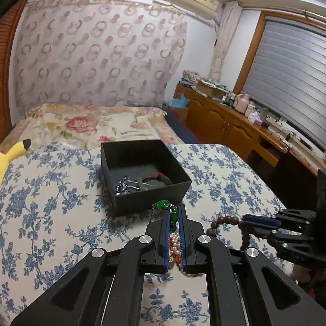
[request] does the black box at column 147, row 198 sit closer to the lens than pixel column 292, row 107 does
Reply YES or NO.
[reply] YES
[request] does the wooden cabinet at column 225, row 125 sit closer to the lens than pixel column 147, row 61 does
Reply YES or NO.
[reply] YES
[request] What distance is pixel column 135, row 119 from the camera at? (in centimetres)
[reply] Depth: 123.0 centimetres.
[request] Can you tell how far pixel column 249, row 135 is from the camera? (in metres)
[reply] Estimated at 1.270 metres.
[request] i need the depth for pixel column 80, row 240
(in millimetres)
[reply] I'd estimate 178 millimetres.
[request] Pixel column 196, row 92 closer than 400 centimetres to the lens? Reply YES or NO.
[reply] YES
